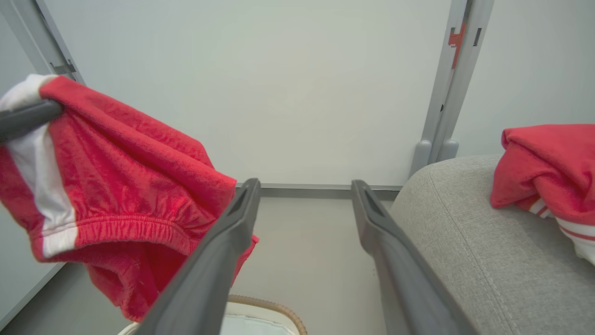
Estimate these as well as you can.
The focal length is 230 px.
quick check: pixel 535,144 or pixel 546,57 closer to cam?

Depth-wise, of pixel 535,144 and pixel 546,57, the nearer is pixel 535,144.

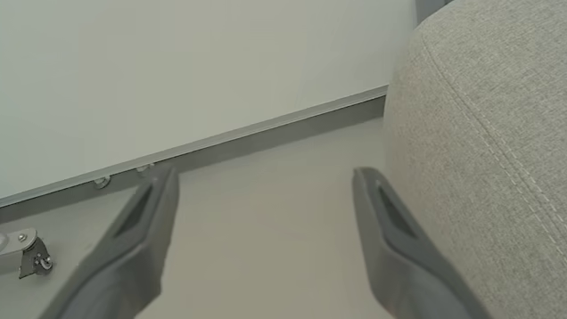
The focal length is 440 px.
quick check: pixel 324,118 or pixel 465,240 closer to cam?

Depth-wise, of pixel 324,118 and pixel 465,240, the nearer is pixel 465,240.

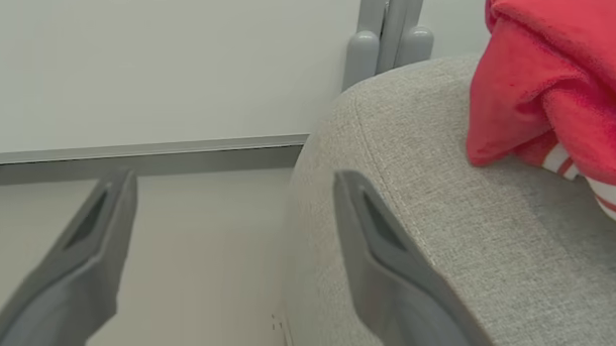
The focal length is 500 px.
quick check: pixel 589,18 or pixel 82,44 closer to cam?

Depth-wise, of pixel 589,18 and pixel 82,44, the nearer is pixel 589,18.

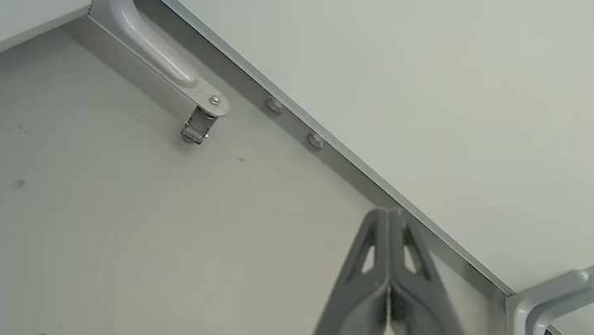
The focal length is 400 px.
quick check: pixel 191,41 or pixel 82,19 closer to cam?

Depth-wise, of pixel 191,41 and pixel 82,19, the nearer is pixel 82,19.

